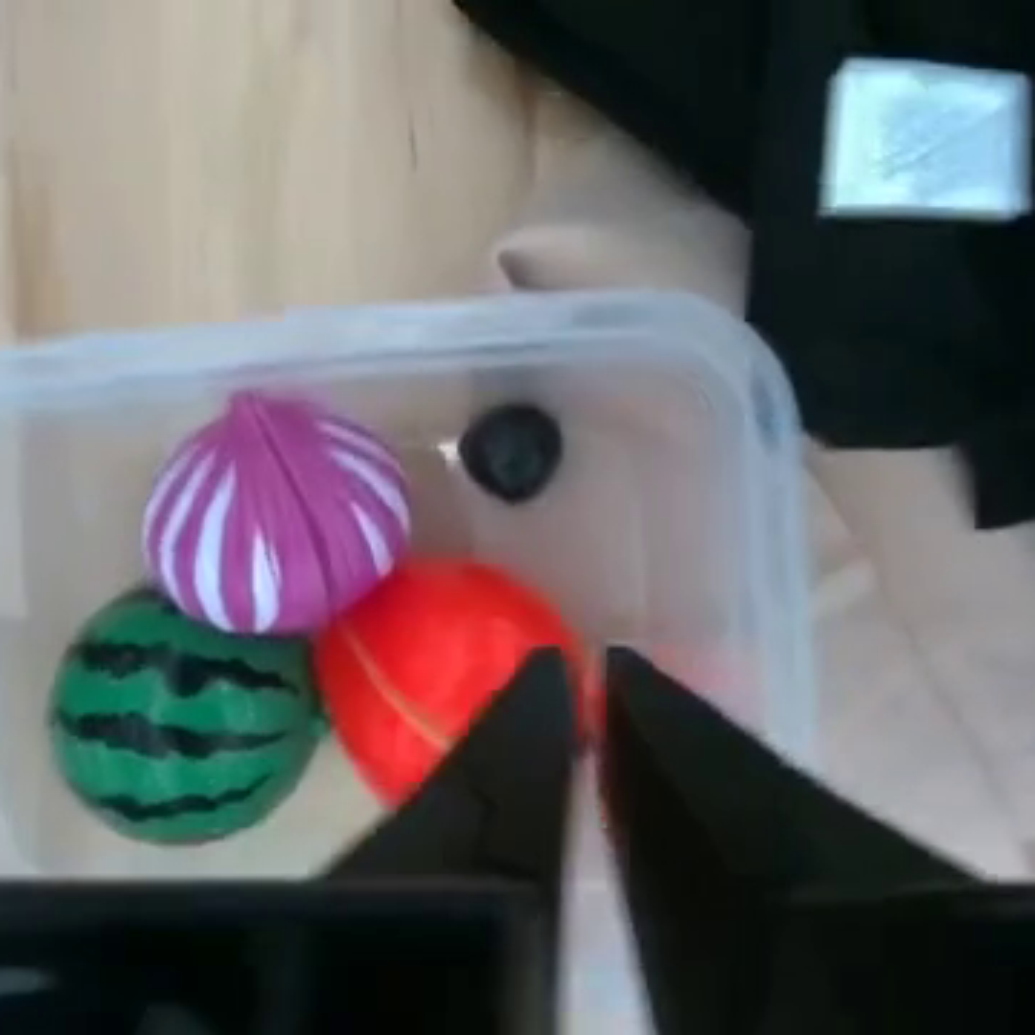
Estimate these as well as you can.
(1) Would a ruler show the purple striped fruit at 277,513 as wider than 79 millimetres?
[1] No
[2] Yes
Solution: 1
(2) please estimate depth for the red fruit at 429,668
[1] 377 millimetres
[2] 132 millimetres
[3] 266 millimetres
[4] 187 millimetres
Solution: 4
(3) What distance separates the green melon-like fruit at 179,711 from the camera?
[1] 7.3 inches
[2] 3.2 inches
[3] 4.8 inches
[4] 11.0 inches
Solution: 1
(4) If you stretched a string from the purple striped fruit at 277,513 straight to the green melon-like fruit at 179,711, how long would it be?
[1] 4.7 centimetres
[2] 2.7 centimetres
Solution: 1
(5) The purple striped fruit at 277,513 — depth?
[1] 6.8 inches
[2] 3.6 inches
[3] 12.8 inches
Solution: 1
